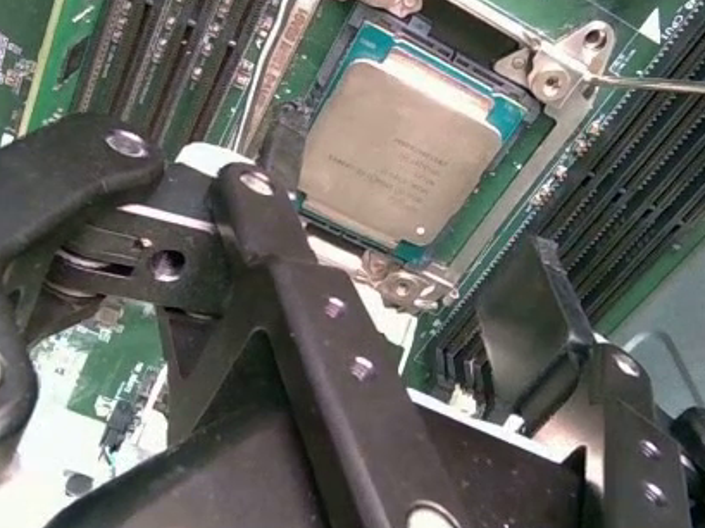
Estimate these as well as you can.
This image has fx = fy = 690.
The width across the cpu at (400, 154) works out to 4 cm.
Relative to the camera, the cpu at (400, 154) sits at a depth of 17 cm.
